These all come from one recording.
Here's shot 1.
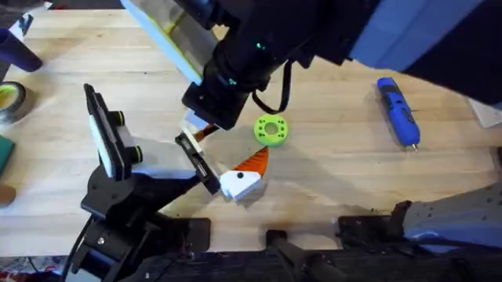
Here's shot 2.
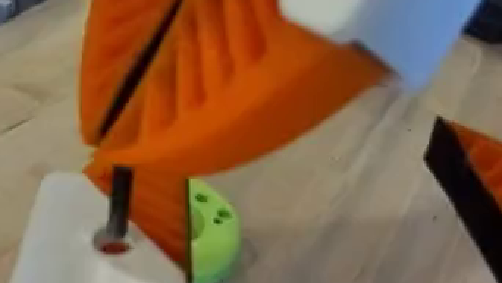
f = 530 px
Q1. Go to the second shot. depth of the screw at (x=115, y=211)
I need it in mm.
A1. Approx. 93 mm

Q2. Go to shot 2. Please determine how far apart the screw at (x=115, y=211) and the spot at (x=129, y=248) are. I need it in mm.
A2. Approx. 8 mm

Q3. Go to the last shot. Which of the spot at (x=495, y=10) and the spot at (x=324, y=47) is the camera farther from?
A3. The spot at (x=495, y=10)

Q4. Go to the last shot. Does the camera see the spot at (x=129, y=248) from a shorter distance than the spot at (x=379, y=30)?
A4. No

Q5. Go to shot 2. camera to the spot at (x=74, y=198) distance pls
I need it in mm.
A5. Approx. 96 mm

